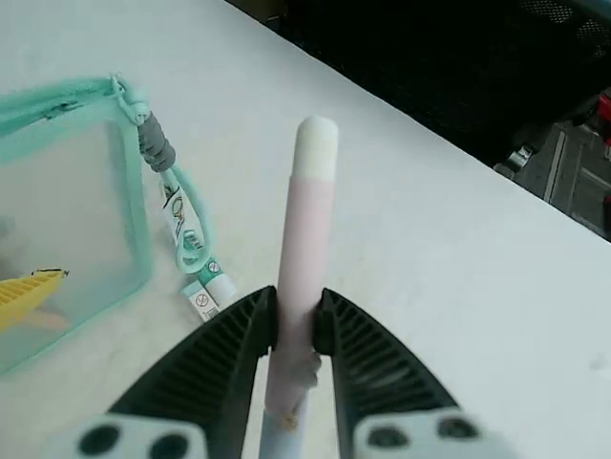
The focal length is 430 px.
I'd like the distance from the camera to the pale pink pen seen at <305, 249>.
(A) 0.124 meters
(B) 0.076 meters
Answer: A
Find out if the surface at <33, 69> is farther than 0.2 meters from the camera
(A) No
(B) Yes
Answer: B
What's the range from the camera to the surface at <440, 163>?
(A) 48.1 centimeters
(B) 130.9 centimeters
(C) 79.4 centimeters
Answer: A
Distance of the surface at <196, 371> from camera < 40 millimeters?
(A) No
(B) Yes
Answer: A
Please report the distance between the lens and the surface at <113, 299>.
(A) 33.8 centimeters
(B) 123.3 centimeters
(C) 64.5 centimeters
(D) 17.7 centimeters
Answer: A
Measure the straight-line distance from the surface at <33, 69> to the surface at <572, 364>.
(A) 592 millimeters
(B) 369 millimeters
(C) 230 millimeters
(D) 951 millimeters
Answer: A
